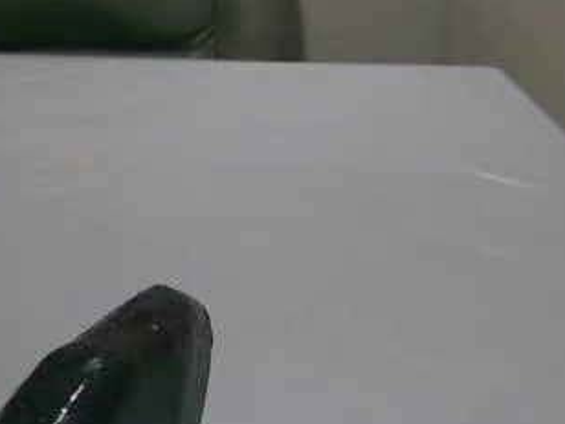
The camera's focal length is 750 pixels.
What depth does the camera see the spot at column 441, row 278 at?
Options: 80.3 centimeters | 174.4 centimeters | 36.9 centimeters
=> 36.9 centimeters
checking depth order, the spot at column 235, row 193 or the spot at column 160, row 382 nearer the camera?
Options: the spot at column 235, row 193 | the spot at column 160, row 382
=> the spot at column 160, row 382
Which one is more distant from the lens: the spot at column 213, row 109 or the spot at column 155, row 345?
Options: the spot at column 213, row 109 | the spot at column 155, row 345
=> the spot at column 213, row 109
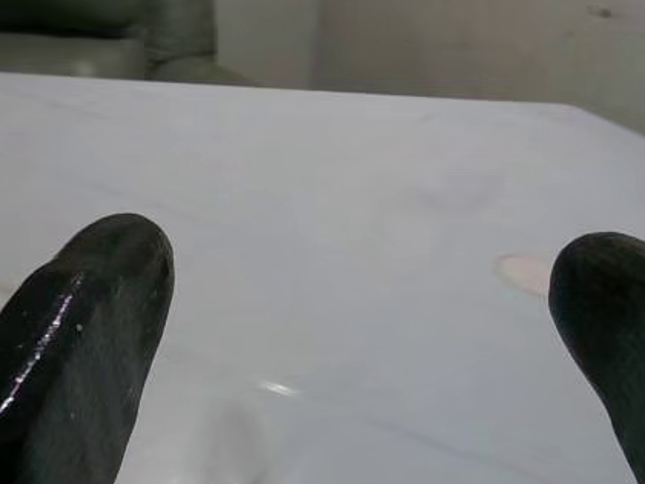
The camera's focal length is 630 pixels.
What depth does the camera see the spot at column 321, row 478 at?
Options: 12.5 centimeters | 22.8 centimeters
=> 22.8 centimeters
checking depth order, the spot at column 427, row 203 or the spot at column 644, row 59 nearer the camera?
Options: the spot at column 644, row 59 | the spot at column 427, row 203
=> the spot at column 427, row 203
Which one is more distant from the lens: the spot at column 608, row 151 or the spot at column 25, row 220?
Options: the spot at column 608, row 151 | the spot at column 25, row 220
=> the spot at column 608, row 151
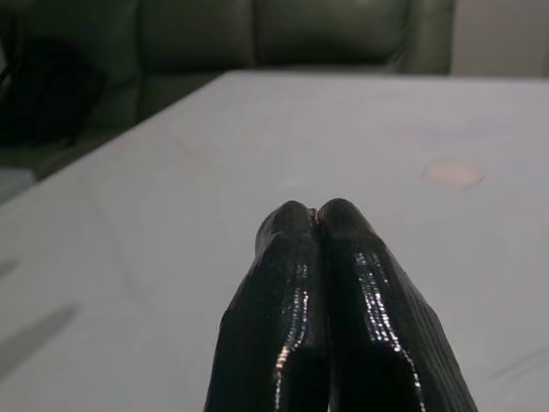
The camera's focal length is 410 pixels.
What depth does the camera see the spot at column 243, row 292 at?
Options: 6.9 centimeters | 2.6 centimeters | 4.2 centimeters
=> 6.9 centimeters
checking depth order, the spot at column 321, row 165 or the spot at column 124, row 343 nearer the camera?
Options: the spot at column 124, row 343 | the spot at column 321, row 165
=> the spot at column 124, row 343
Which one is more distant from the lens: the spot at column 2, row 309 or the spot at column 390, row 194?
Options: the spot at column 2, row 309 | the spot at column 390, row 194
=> the spot at column 390, row 194
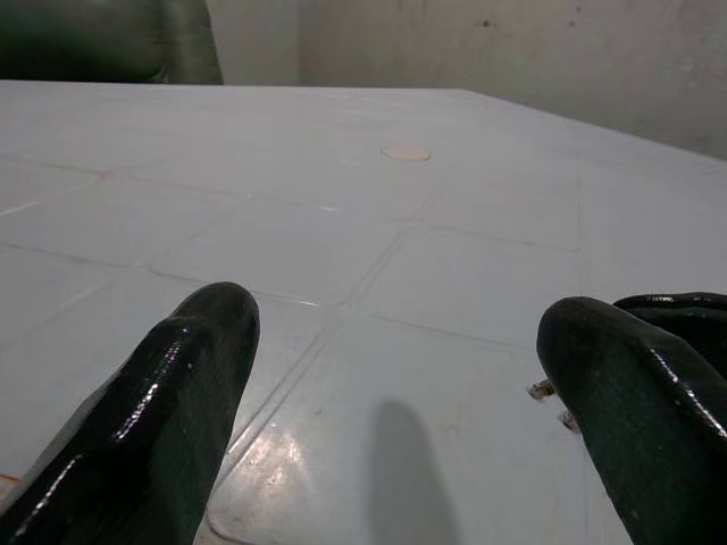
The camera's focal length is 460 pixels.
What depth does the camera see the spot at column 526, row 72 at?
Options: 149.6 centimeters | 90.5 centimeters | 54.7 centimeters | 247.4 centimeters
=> 90.5 centimeters
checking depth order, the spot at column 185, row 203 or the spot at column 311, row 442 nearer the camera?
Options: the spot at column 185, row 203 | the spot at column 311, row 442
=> the spot at column 311, row 442
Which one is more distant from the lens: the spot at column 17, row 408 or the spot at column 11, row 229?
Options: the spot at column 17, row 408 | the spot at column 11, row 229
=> the spot at column 11, row 229
